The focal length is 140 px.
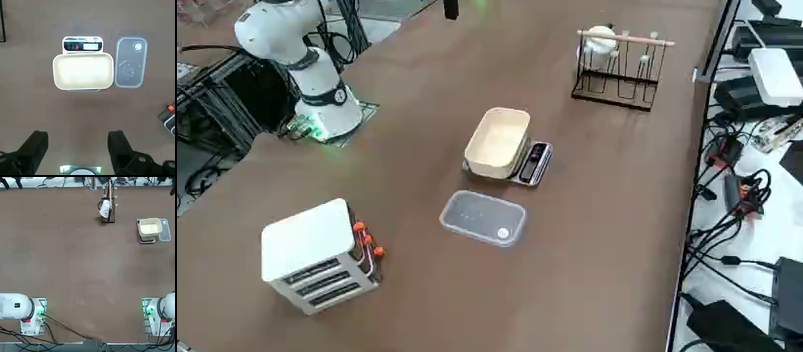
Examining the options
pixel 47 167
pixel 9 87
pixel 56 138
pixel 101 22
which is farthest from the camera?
pixel 47 167

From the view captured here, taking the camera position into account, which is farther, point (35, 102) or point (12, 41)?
point (35, 102)

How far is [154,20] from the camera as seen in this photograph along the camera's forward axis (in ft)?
1.645

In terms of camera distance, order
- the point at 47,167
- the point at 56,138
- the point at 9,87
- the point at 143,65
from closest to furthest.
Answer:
1. the point at 143,65
2. the point at 9,87
3. the point at 56,138
4. the point at 47,167

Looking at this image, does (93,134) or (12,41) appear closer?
(12,41)

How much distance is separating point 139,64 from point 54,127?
443 mm

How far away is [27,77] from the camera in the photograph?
1.866ft

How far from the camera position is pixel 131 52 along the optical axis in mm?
531

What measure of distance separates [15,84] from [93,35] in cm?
36.7

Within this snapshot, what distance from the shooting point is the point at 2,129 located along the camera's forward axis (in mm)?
633

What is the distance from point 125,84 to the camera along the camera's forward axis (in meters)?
0.563

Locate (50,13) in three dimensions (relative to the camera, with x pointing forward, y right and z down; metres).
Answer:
(0.507, -0.134, -0.266)

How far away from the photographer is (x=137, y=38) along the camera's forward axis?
51.8cm

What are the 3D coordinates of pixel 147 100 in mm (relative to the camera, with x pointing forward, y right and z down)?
(578, 249, 52)

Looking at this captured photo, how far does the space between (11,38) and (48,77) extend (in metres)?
0.198

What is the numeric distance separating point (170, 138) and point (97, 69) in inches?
17.88

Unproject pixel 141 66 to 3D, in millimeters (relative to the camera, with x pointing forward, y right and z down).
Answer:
(543, 210, -81)

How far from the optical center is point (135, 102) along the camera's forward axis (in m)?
0.582

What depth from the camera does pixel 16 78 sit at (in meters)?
0.571

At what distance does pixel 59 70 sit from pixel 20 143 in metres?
0.407

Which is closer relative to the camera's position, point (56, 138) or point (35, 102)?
point (35, 102)

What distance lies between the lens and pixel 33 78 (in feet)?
1.865

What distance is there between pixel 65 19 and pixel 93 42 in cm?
13.2
